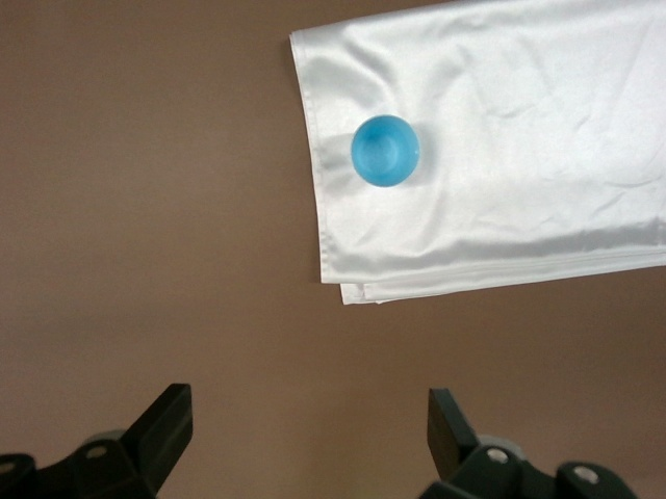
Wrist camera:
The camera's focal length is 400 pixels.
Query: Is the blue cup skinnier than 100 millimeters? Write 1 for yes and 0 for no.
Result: 1
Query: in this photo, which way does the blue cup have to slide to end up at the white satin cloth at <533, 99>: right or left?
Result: right
